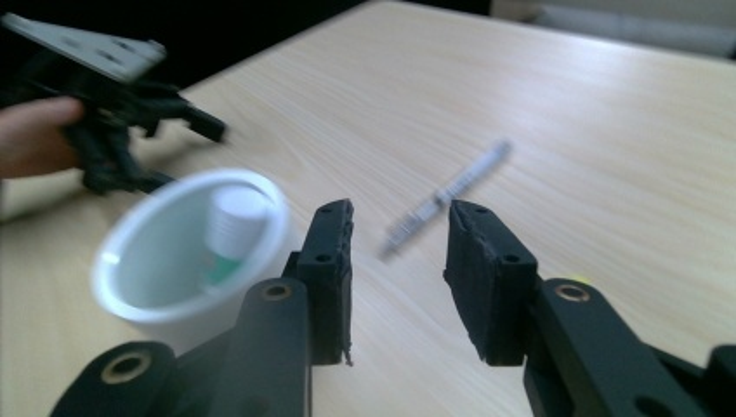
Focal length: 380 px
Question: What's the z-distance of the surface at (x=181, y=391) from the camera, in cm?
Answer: It's about 5.4 centimeters away.

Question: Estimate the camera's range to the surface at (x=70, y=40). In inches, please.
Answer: Maybe 10.7 inches.

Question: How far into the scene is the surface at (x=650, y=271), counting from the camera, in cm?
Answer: 21.6 centimeters, roughly.

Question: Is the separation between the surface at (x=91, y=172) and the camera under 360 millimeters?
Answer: Yes.

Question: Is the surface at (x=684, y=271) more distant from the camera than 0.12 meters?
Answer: Yes.

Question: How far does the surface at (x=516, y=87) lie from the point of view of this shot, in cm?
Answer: It's 37.7 centimeters away.

